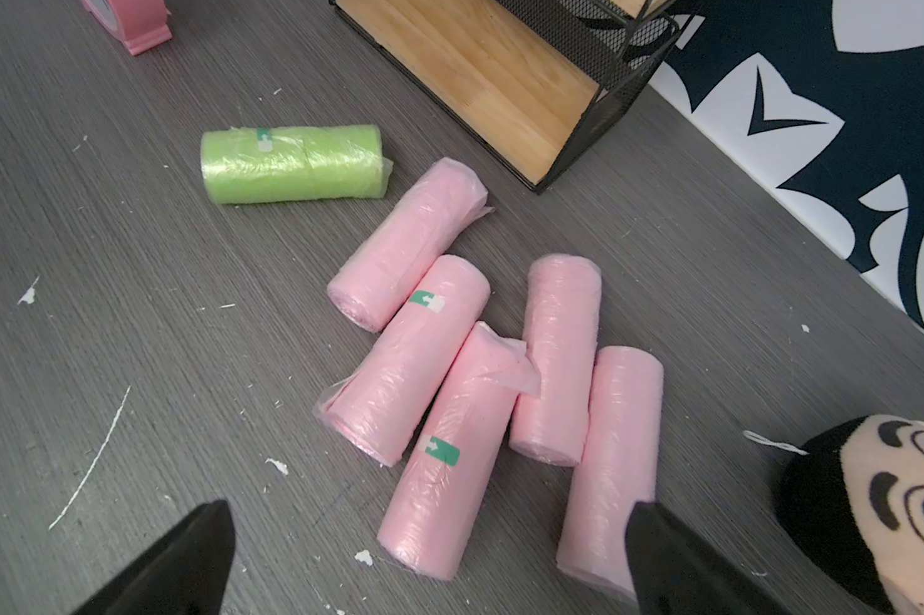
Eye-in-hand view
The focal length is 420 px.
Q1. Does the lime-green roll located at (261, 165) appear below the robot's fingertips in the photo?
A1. No.

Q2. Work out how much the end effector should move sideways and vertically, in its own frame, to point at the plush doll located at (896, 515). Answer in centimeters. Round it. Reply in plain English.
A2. To line the gripper up with the plush doll located at (896, 515) in its own frame, it should move 26 cm right and 13 cm down.

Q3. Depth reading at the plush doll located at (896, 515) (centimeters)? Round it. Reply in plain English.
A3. The photo places the plush doll located at (896, 515) at a depth of 24 cm.

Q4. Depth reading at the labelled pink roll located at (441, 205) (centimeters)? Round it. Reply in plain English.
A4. The photo places the labelled pink roll located at (441, 205) at a depth of 32 cm.

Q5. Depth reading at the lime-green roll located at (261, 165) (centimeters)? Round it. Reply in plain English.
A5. The photo places the lime-green roll located at (261, 165) at a depth of 31 cm.

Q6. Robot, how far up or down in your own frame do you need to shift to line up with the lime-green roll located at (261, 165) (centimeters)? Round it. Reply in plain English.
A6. In end-effector coordinates, the vertical delta from the gripper's pointing axis to the lime-green roll located at (261, 165) is 2 cm up.

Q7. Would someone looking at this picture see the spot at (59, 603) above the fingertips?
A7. No.

